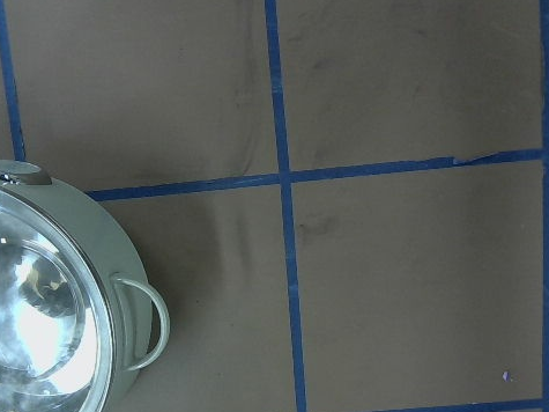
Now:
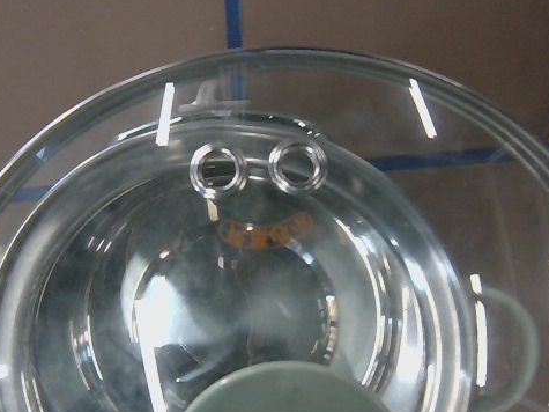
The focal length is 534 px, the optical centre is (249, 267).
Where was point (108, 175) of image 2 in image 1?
out of view
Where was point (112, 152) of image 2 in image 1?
out of view
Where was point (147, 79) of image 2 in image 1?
out of view
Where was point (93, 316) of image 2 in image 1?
out of view
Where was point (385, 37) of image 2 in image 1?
[120, 103]
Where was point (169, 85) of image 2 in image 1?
out of view
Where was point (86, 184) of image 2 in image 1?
out of view
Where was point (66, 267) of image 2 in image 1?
out of view
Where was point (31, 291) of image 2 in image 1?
out of view
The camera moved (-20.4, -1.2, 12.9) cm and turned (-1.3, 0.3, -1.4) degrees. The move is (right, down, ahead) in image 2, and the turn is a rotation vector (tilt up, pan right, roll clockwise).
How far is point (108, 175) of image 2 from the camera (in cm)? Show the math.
Same point in image 1: out of view, so can't triangulate
Depth ≈ 21.1 cm
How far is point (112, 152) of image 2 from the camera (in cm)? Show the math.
Same point in image 1: out of view, so can't triangulate
Depth ≈ 20.4 cm
